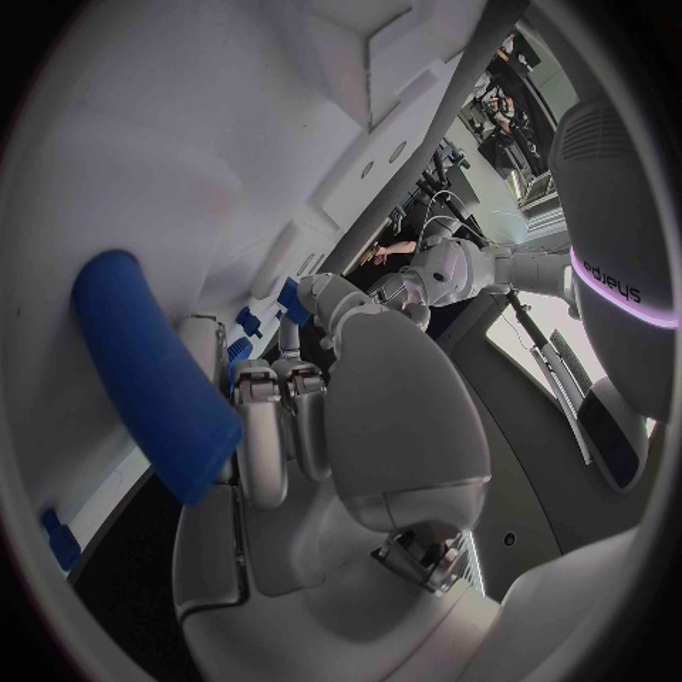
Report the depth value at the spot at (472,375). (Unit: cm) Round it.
208 cm
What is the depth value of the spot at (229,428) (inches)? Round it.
1 in
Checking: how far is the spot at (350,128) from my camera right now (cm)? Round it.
8 cm
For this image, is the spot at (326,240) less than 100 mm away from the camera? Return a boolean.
false
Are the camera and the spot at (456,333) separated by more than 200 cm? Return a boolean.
true
